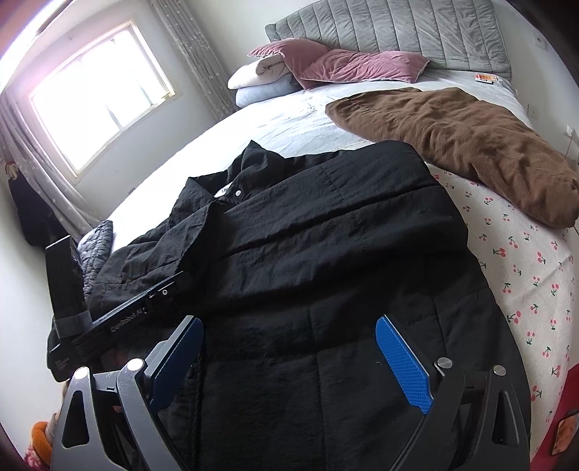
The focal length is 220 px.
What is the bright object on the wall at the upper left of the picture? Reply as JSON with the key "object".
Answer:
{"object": "window"}
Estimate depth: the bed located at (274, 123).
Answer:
roughly 0.715 metres
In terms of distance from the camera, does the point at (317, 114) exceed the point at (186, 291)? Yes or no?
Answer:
yes
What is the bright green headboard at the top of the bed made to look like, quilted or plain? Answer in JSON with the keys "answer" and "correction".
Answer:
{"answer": "quilted", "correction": "The headboard is grey, not bright green."}
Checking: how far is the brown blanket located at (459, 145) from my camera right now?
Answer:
roughly 0.226 metres
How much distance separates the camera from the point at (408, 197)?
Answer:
roughly 0.191 metres
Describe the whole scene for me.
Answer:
A bedroom is seen at a tilt, with a large bed that has a grey padded headboard, pink pillows and a rumpled brown cloth on it. A big piece of black fabric, which looks like a garment, is spread over the near part of the bed on top of a white cover with a small red or pink pattern. Black gripper parts with blue tips reach in from the bottom, and a bright window with grey curtains is on the left.
